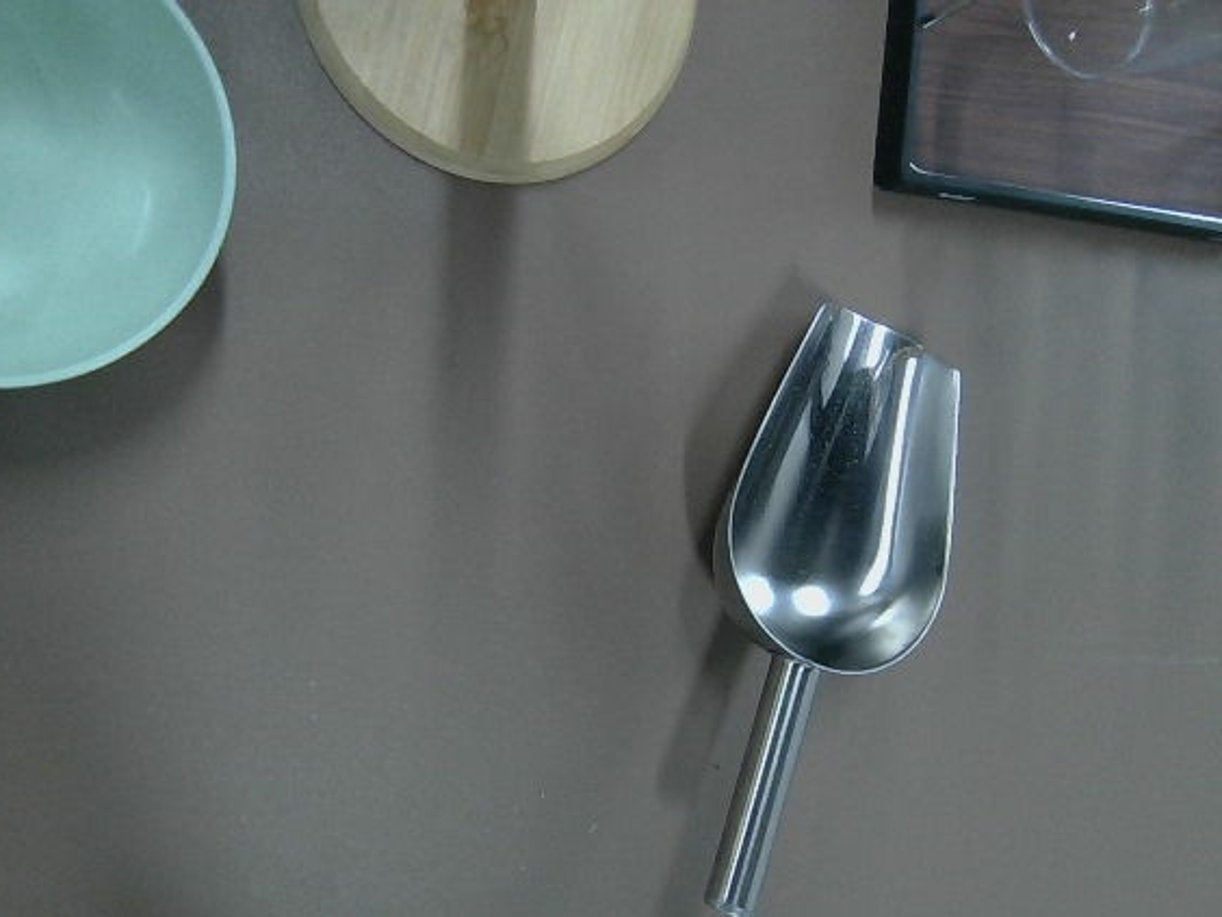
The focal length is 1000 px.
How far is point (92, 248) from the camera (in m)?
0.331
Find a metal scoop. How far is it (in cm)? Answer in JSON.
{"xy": [835, 532], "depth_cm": 39.5}
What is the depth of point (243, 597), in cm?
35.9
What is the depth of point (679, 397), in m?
0.397
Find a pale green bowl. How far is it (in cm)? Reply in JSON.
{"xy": [35, 150], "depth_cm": 32.5}
